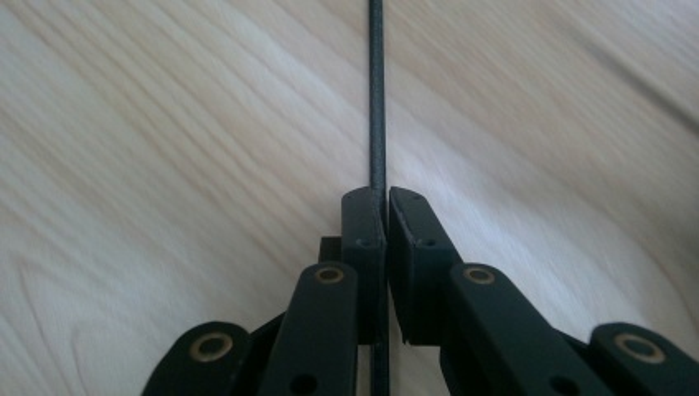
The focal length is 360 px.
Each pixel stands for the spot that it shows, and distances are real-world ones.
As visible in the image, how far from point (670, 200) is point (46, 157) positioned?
0.20 m

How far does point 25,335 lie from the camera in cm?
11.0

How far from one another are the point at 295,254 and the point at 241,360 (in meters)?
0.06

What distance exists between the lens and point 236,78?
122 millimetres

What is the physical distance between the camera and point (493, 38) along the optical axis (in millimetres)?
122

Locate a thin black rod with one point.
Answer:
[376, 99]

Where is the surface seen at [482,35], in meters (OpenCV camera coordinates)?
(0.046, -0.055, 0.122)

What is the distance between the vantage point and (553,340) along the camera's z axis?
0.05 meters

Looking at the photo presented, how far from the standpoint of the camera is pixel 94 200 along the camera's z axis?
0.12 m

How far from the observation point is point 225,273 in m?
0.11

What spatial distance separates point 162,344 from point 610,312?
0.446ft

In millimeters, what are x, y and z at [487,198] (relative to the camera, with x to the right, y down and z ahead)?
(44, 0, 113)

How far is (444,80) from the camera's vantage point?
0.393ft

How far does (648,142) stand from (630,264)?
0.04m

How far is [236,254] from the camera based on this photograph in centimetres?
11.2
